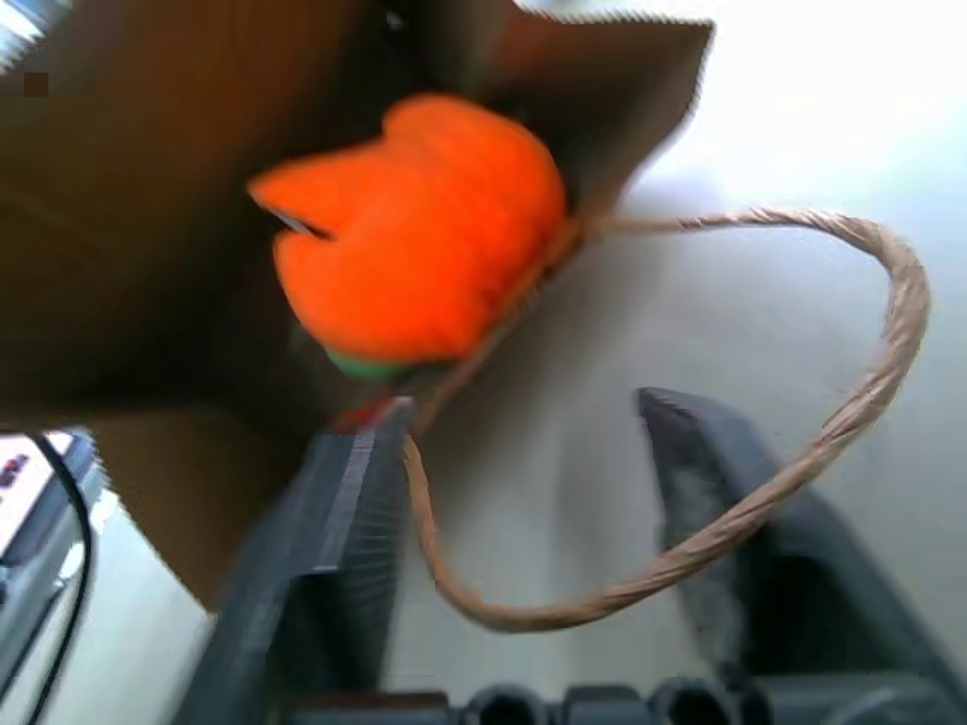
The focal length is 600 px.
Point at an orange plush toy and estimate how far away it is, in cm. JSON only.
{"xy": [428, 225], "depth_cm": 15.7}
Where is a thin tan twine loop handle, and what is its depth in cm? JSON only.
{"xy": [689, 558], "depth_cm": 6.5}
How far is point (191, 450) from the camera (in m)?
0.196
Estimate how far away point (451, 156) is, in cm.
16.3
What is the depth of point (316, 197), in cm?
16.9
